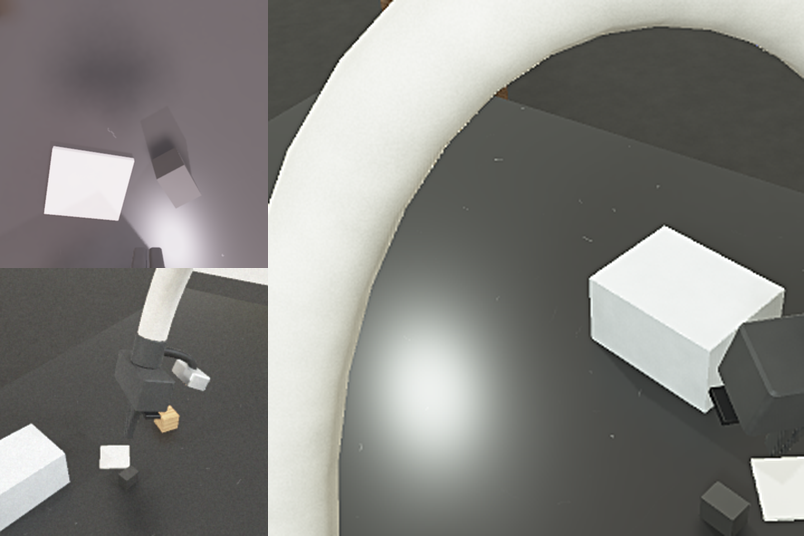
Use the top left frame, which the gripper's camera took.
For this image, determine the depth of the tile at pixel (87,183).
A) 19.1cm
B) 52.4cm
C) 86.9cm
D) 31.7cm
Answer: A
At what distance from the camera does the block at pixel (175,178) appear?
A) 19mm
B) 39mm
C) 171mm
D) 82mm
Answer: C
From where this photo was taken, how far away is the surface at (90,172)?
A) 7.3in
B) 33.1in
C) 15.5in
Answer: A
